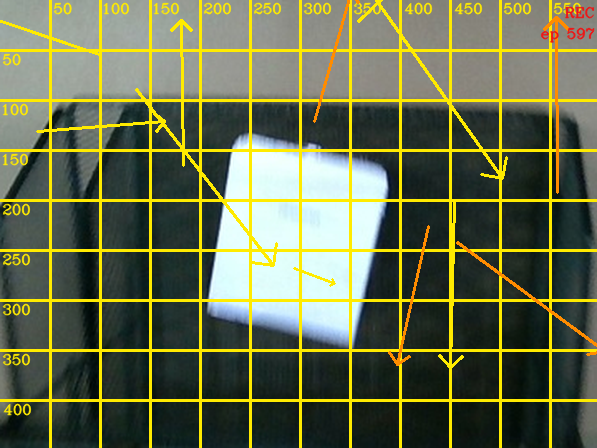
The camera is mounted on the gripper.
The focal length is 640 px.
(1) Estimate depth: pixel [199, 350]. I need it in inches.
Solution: 16.1 inches
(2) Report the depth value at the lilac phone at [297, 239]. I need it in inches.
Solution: 13.2 inches
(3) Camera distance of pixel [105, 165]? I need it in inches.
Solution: 14.2 inches
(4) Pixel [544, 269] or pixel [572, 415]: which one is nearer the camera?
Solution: Pixel [572, 415]
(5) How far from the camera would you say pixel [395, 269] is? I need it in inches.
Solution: 14.9 inches
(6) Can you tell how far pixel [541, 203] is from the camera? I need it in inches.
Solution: 14.0 inches
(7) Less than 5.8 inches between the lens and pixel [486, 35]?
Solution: Nope
